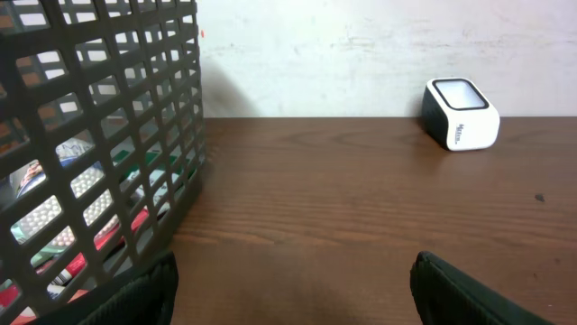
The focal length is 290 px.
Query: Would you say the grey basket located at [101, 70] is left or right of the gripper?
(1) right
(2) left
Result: (2)
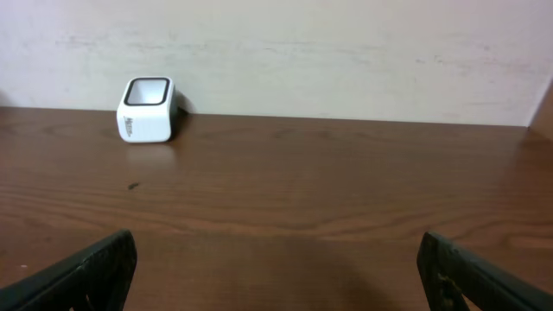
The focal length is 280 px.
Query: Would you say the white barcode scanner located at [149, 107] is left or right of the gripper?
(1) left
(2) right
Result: (1)
